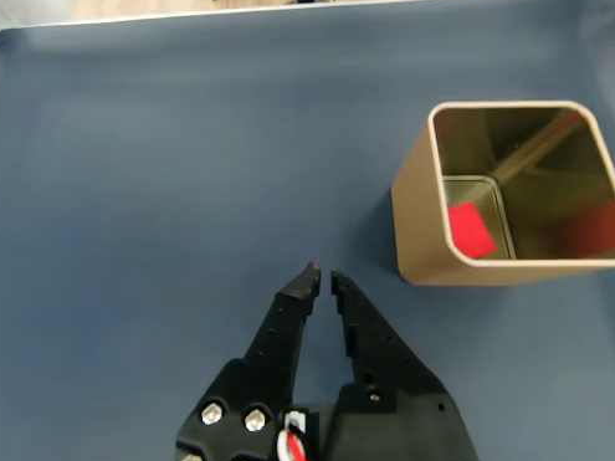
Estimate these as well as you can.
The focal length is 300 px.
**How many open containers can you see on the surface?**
There is one open container.

**Which is closer to the camera if you compare the red cube near [469, 230] and the surface at [347, 9]?**
The red cube near [469, 230]

**i need the depth for the container near [418, 221]**
18.3 cm

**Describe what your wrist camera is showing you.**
My black gripper fingers reach in from the bottom of the view over a plain dark blue surface. To the right is an open gold-coloured container with a small red block inside. A strip of something pale shows beyond the surface's far edge.

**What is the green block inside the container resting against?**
The block is red, not green.

